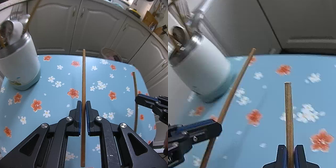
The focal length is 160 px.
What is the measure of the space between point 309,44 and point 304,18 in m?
0.186

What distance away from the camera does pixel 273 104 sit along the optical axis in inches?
10.36

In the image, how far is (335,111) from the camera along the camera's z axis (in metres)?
0.200

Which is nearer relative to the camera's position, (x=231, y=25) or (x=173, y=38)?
(x=173, y=38)

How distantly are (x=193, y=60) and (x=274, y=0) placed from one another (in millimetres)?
689

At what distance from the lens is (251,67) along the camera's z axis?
1.169 feet

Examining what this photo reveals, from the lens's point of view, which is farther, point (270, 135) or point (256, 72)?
point (256, 72)

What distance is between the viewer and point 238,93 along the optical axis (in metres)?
0.324

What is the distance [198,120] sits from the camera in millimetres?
341

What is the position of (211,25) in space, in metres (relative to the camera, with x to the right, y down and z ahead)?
(-0.180, -0.248, 0.653)

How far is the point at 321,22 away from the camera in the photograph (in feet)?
2.507

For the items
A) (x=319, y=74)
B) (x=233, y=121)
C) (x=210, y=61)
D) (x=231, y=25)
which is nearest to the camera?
(x=319, y=74)

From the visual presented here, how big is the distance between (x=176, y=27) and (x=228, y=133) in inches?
9.38

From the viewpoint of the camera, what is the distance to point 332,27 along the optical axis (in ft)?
2.484

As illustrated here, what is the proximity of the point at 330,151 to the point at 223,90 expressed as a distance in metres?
0.238

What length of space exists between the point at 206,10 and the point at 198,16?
36.5cm

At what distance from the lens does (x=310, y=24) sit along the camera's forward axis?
81.9 cm

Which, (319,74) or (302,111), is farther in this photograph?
(319,74)

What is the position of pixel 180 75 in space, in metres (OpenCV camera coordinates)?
(-0.144, -0.020, 0.309)

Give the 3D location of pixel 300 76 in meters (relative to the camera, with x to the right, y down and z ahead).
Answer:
(0.081, -0.013, 0.271)

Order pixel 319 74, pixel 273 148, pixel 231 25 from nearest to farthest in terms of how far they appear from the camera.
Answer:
pixel 273 148
pixel 319 74
pixel 231 25

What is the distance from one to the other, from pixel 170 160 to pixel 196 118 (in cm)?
23.4

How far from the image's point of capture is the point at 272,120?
245 mm
